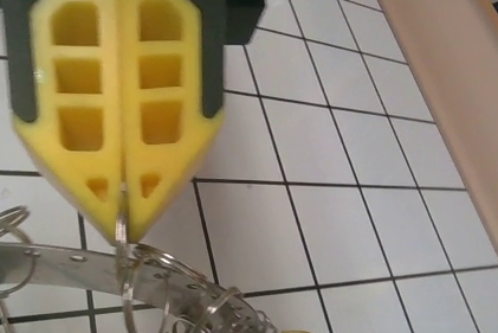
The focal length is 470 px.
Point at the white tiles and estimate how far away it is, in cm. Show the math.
Position in the image: (345, 193)
Edges: (323, 188), (353, 278)
Size in the image = sqrt((353 - 323)**2 + (278 - 188)**2) = 95 px
Physical size ~ 9.0 cm
Depth = focal length * physical size / size in the image = 470 * 9.0 / 95 = 44.5 cm
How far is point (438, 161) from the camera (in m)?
0.587
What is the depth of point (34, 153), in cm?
11.0
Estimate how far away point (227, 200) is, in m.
0.398
